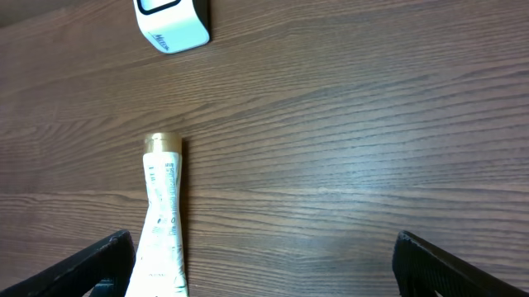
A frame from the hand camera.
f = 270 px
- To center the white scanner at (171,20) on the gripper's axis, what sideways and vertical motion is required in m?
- The offset is 0.122 m to the left and 0.078 m up.
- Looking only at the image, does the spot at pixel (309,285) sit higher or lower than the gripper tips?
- In the image, the spot at pixel (309,285) appears lower than the gripper tips.
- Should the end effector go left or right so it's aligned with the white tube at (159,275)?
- The white tube at (159,275)? left.
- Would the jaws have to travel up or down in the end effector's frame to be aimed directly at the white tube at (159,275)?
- For pointing at the white tube at (159,275), the required vertical shift in the gripper frame is down.
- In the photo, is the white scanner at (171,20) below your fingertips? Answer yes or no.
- No.
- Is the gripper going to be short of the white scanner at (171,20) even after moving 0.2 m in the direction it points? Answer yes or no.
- yes
